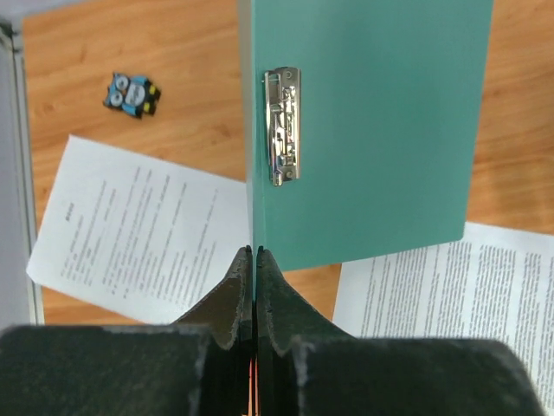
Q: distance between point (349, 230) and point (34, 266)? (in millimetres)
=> 432
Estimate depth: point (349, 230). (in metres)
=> 0.383
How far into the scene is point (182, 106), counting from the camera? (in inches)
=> 19.8
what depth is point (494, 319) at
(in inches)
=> 16.8
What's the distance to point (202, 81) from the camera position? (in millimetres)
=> 503
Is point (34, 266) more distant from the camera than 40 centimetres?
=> Yes.
